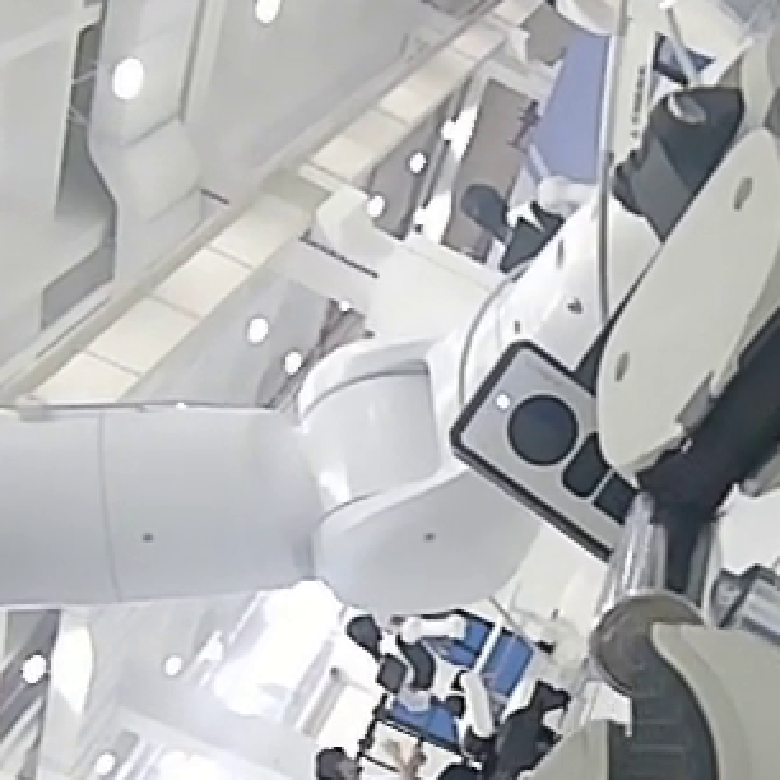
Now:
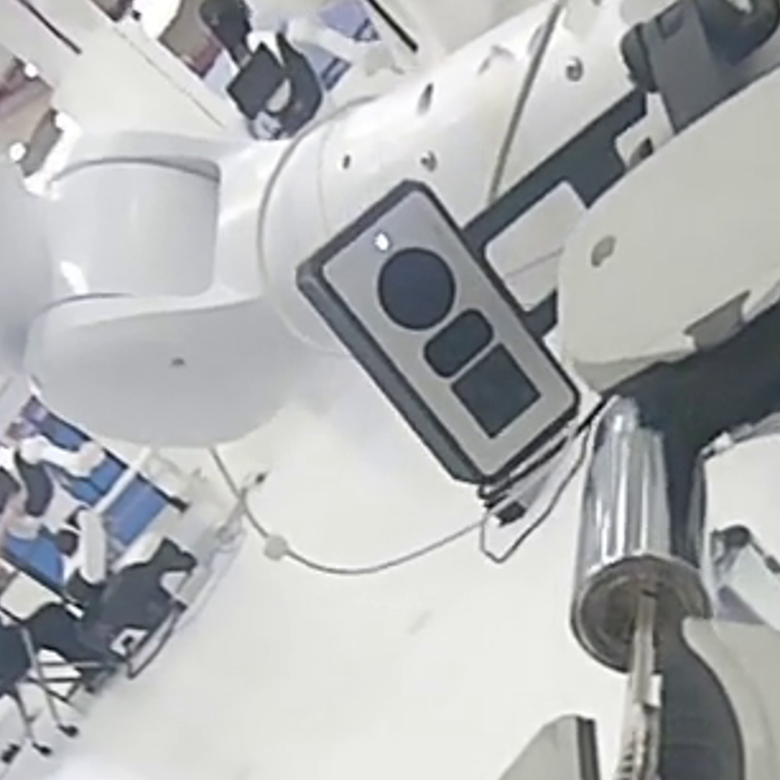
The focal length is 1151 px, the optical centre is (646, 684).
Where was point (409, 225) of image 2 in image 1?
[524, 380]
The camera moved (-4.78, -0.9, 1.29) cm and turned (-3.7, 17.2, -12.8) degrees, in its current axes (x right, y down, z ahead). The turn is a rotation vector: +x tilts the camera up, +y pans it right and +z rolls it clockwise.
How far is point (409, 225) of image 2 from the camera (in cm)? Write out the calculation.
Match in image 1: (524, 380)
Lens distortion: small
With the camera's turn undone = (524, 380) rotated by (3.7, -17.2, 12.8) degrees = (237, 211)
Shift in x = 237 − 409 = -172 px
Pixels from centre = 237 − 646 = -409 px
Depth = (focal length × move right − pixels from centre × move ahead) / shift = (1151 × (-4.78) − (-409) × 1.29) / (-172) = (-5501.78 − (-527.61)) / (-172) = -4974.17 / (-172) = 28.9 cm
